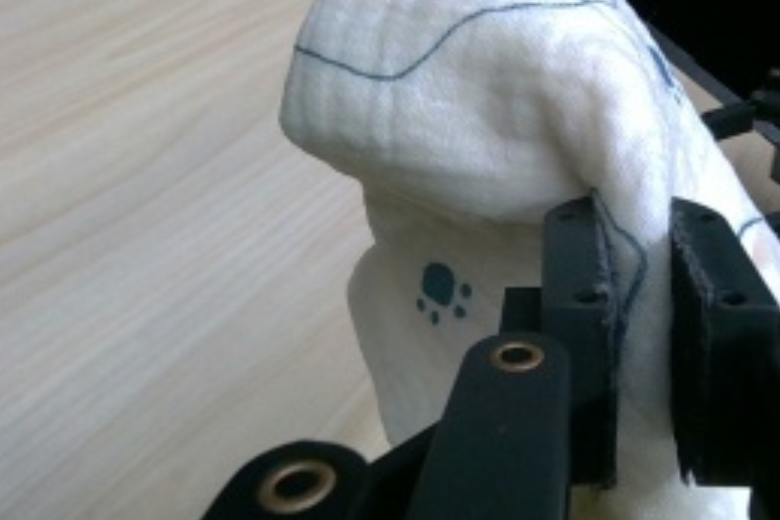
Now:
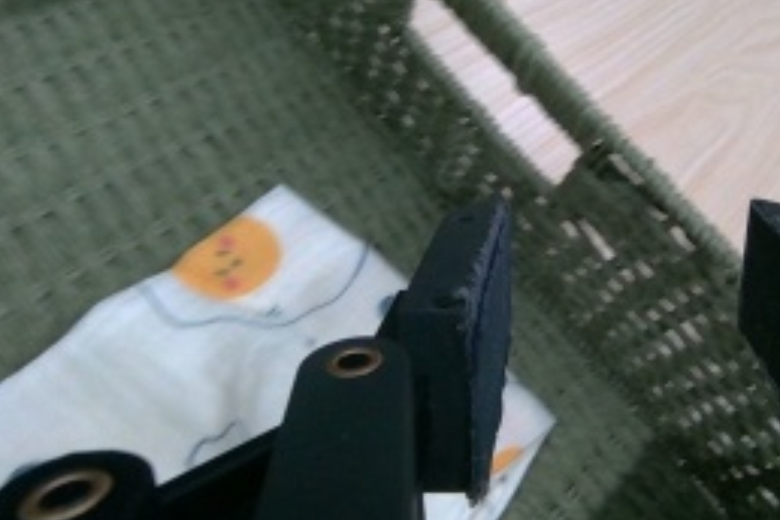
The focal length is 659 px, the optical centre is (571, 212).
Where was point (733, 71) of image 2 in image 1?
hidden
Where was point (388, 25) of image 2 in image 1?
out of view
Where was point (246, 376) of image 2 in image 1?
out of view
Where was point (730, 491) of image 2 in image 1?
out of view
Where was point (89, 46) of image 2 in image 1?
out of view
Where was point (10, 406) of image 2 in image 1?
out of view
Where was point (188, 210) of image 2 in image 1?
out of view
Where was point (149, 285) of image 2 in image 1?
out of view
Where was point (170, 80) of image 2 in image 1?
out of view
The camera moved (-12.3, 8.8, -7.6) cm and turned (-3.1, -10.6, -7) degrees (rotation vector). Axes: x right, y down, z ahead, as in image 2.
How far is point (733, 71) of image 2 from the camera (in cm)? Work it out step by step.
In image 1: hidden, so can't triangulate
Depth by eye: about 41.1 cm
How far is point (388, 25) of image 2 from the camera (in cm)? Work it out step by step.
In image 1: out of view, so can't triangulate
Depth by eye: about 24.4 cm
